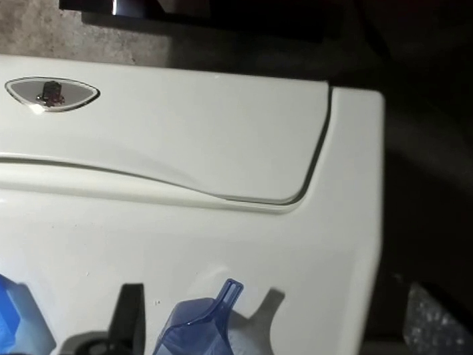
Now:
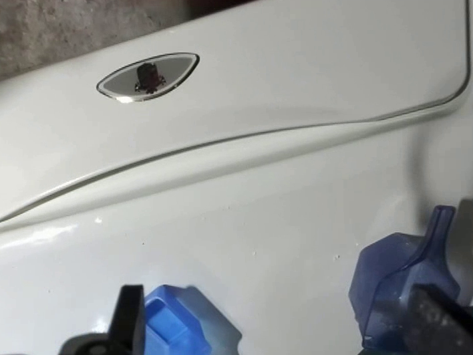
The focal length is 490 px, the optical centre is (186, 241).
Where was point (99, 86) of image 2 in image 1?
[7, 84]
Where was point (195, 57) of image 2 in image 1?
[96, 91]
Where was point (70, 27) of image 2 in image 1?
[60, 40]
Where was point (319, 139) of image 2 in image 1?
[170, 196]
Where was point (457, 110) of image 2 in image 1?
[286, 214]
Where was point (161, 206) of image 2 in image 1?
[17, 203]
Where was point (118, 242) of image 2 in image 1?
out of view
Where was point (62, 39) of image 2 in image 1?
[48, 47]
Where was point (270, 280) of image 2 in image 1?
[95, 303]
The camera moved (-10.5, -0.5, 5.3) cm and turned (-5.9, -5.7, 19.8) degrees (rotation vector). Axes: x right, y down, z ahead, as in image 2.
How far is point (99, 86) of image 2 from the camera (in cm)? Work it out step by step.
In image 1: (7, 84)
Lens distortion: small
With the camera's turn undone = (7, 84) rotated by (5.9, 5.7, -19.8) degrees = (5, 97)
Parallax in x = 5 - 99 = -94 px
Pixels from centre = 5 - 186 = -181 px
Depth = (focal length · move right - pixels from centre · move ahead) / parallax = (490 · (-10.5) - (-181) · 5.3) / (-94) = (-5145 - (-959.3)) / (-94) = -4185.7 / (-94) = 44.5 cm
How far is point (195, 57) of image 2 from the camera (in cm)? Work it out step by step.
In image 1: (96, 91)
Lens distortion: small
With the camera's turn undone = (96, 91) rotated by (5.9, 5.7, -19.8) degrees = (88, 70)
Parallax in x = 88 - 195 = -107 px
Pixels from centre = 88 - 186 = -98 px
Depth = (focal length · move right - pixels from centre · move ahead) / parallax = (490 · (-10.5) - (-98) · 5.3) / (-107) = (-5145 - (-519.4)) / (-107) = -4625.6 / (-107) = 43.2 cm
